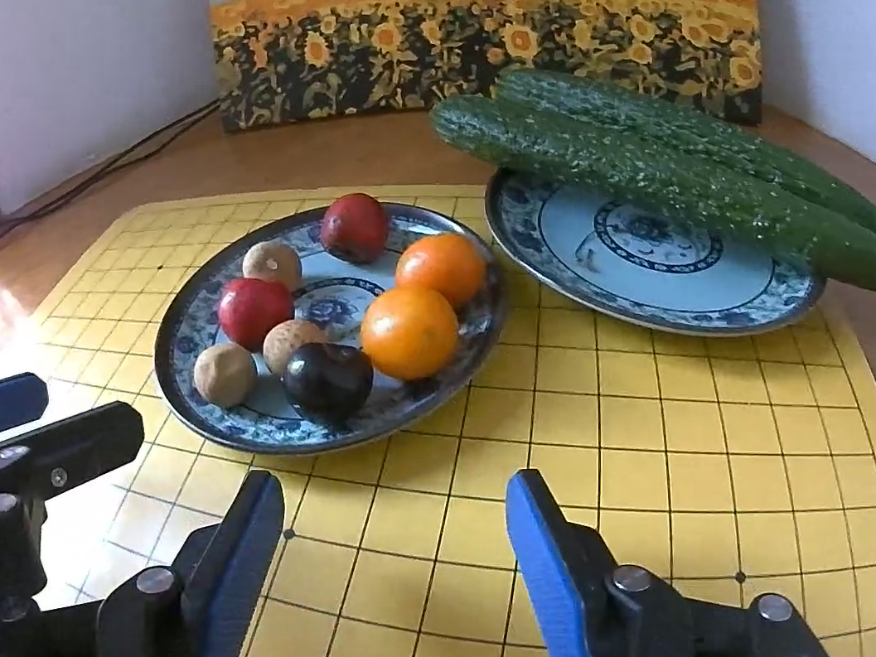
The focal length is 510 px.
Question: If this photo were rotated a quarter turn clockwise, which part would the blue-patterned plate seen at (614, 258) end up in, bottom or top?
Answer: Bottom

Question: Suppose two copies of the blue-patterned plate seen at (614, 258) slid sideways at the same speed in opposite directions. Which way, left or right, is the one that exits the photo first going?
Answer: Right

